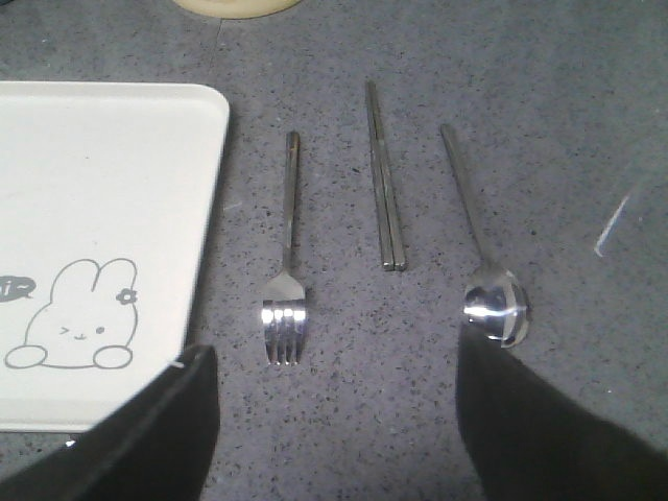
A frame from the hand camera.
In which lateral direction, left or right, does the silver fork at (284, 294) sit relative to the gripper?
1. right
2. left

2.

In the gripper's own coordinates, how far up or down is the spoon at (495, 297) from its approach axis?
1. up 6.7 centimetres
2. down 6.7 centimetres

2.

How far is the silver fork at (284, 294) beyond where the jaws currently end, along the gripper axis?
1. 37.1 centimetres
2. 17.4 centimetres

2.

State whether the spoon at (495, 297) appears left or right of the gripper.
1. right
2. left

1.

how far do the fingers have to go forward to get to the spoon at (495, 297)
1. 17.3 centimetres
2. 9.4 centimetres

1.

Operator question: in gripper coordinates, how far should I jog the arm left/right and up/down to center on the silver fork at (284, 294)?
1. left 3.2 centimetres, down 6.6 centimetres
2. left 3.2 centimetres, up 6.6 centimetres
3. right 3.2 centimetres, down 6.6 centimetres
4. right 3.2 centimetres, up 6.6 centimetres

1.

